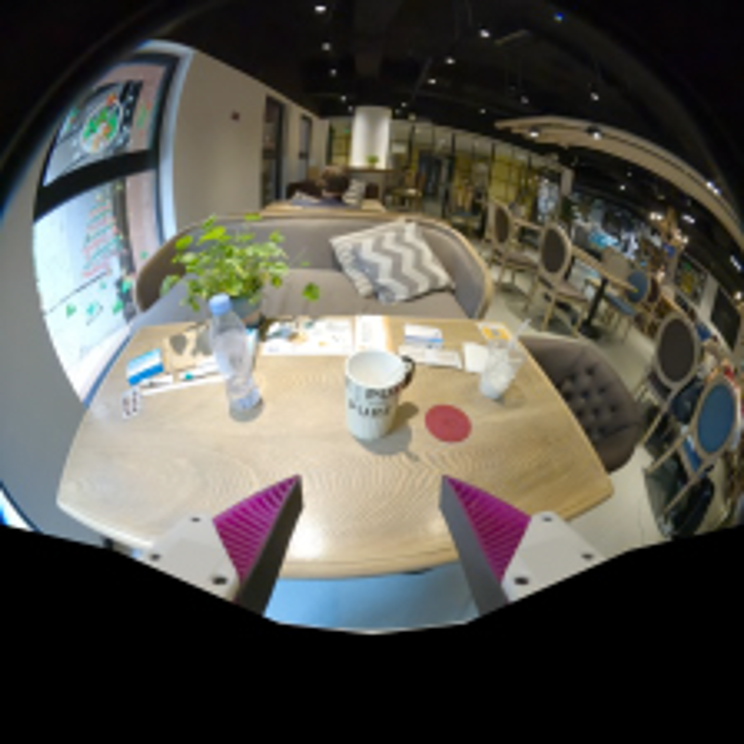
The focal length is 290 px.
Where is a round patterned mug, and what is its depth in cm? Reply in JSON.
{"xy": [376, 396], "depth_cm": 40.5}
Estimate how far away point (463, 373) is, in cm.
64.4
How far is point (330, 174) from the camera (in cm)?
147.3
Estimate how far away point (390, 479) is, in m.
0.42
